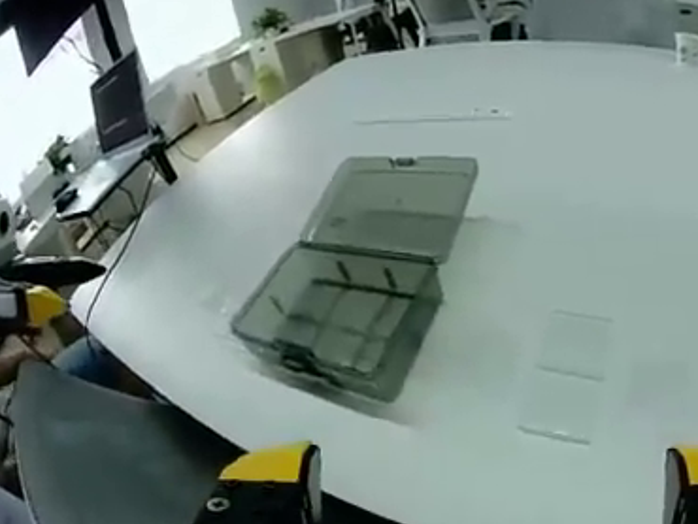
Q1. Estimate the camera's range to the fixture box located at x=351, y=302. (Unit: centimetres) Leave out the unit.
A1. 38.7

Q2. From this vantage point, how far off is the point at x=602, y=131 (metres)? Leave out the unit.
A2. 0.477

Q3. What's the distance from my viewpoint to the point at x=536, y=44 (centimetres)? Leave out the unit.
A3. 94.1

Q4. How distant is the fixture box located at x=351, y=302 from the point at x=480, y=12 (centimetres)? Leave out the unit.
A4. 209.1

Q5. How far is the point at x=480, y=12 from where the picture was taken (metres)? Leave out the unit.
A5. 1.790

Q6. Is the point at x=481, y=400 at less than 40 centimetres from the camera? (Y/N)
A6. Y

